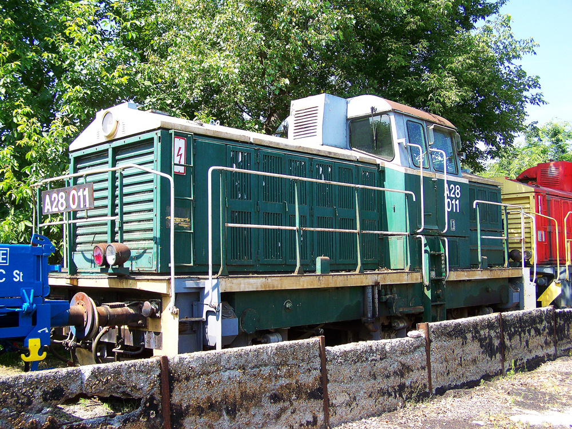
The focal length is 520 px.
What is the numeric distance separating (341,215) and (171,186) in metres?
2.89

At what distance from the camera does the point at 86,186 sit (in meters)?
5.38

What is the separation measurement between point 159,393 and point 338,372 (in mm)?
1696

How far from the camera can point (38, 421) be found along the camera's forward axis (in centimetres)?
283

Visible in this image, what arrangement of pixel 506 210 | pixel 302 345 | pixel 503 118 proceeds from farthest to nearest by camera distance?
pixel 503 118, pixel 506 210, pixel 302 345

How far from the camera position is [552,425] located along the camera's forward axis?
4.68m

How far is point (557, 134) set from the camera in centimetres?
3447

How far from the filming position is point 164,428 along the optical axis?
130 inches

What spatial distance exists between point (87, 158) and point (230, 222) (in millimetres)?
2104

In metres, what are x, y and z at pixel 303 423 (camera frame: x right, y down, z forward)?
(0.14, 1.66, 4.12)

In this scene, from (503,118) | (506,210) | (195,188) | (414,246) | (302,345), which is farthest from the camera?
(503,118)

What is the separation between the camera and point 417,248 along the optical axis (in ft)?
24.8

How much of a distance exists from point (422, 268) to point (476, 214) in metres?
2.23

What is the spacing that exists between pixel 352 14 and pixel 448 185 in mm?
7146

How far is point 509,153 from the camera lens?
17141 millimetres

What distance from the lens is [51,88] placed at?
9711 mm

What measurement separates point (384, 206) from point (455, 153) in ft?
6.70

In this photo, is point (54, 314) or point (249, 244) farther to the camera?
point (249, 244)

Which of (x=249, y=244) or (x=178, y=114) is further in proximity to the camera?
(x=178, y=114)

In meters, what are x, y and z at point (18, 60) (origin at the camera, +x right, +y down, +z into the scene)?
(-4.56, -2.62, 8.84)

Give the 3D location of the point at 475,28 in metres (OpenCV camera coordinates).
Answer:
(5.97, -5.87, 16.38)

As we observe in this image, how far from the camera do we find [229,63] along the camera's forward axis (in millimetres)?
11133

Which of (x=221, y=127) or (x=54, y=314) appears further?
(x=221, y=127)
